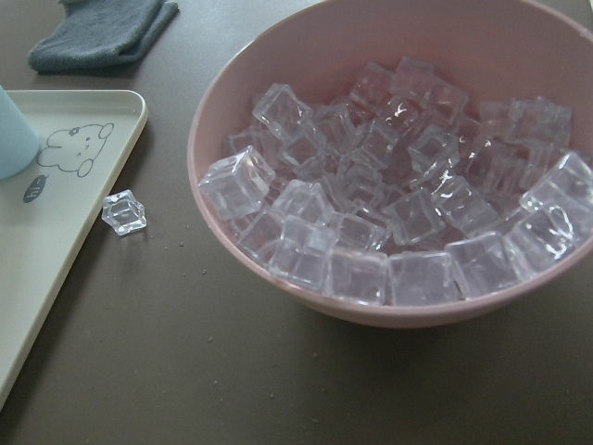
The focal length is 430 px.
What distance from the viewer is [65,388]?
260 mm

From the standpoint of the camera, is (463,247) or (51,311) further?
(51,311)

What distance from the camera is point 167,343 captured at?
0.263 metres

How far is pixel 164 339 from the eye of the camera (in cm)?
26.5

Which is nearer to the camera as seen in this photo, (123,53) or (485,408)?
(485,408)

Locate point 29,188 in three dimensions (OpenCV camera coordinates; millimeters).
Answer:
(-221, -30, 355)

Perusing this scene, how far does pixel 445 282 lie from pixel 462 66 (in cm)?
16.3

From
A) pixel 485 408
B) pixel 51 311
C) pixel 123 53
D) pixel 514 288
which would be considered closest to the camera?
pixel 514 288

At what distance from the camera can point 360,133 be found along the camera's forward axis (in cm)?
25.9

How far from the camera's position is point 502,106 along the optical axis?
0.779ft

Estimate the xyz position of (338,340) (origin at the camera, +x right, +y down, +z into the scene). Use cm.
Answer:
(2.4, 6.6, 24.4)

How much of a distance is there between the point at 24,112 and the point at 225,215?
0.331 m

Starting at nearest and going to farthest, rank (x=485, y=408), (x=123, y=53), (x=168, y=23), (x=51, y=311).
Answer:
1. (x=485, y=408)
2. (x=51, y=311)
3. (x=123, y=53)
4. (x=168, y=23)

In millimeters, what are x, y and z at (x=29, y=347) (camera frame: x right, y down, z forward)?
(-172, 78, 275)

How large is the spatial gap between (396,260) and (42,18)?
0.552 metres

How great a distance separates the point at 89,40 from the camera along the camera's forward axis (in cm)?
45.1

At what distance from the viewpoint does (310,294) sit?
15.7 centimetres

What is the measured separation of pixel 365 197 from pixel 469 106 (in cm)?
8.8

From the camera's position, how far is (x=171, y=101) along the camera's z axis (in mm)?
383

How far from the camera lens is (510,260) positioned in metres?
0.157

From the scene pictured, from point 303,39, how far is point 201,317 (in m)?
0.180

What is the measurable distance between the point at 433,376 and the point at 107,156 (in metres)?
0.296
